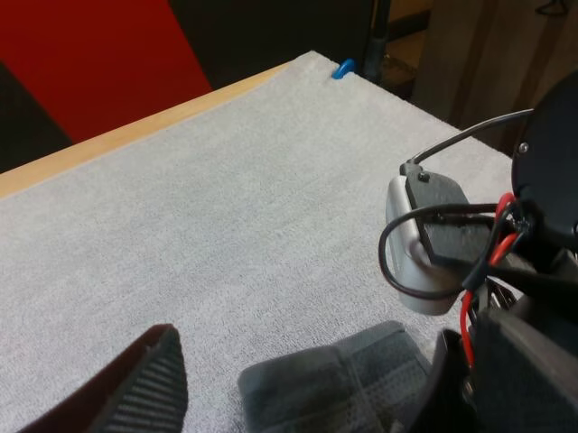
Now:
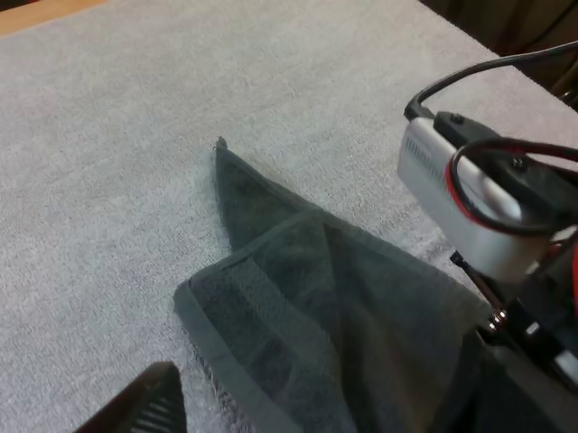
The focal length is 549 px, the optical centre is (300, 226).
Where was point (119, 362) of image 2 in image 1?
out of view
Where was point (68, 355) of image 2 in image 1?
out of view
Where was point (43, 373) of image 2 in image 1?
out of view
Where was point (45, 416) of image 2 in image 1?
out of view
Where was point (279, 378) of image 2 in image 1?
out of view
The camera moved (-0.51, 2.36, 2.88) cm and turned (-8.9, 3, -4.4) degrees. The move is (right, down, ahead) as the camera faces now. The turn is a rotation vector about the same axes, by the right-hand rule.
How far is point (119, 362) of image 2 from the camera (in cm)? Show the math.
Match in image 1: out of view, so can't triangulate
Depth by eye ≈ 40.7 cm
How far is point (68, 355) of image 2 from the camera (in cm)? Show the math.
Match in image 1: out of view, so can't triangulate
Depth by eye ≈ 40.5 cm
